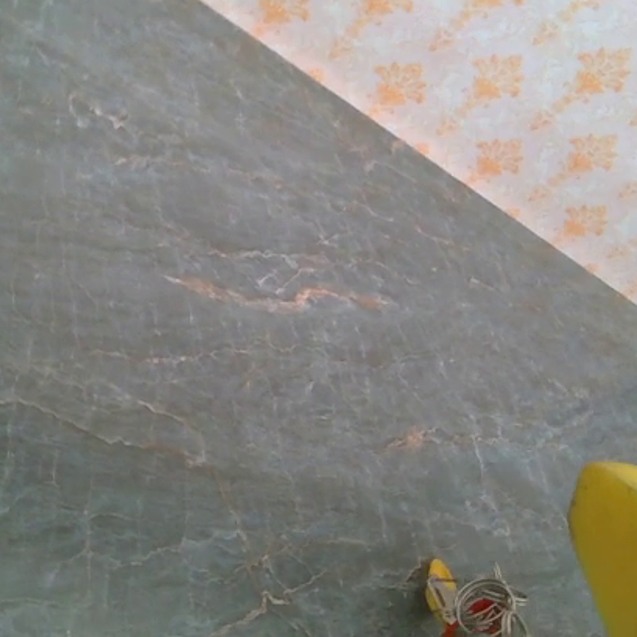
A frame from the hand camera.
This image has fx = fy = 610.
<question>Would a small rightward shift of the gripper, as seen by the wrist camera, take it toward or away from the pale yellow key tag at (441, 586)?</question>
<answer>toward</answer>
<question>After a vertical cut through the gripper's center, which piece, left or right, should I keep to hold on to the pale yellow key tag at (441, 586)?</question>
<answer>right</answer>
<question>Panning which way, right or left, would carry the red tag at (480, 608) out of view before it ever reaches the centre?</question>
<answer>left</answer>
